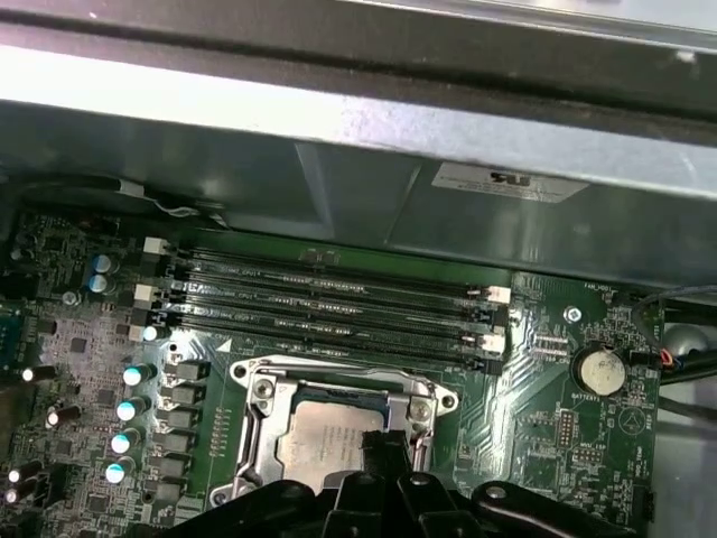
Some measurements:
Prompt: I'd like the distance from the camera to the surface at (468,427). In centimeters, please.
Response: ~20 centimeters

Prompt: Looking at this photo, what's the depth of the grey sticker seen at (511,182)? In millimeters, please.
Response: ~96 millimeters

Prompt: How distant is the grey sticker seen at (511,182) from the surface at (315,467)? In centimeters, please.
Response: ~15 centimeters

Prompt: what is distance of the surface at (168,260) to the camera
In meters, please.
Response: ~0.19 meters

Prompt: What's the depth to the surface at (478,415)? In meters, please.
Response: ~0.20 meters

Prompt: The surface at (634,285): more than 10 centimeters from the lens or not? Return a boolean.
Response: true

